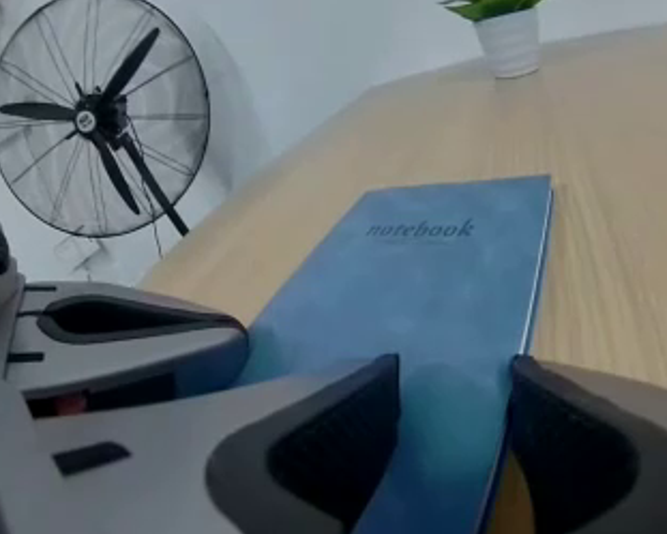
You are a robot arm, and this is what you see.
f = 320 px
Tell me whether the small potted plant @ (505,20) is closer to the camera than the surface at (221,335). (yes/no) no
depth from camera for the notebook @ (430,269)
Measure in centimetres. 14.7 centimetres from the camera.
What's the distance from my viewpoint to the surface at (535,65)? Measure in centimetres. The camera is 35.7 centimetres from the surface at (535,65).
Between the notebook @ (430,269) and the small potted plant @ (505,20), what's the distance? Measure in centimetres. Close to 41.2 centimetres.
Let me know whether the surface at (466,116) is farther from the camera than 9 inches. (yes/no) yes
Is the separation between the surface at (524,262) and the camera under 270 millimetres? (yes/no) yes
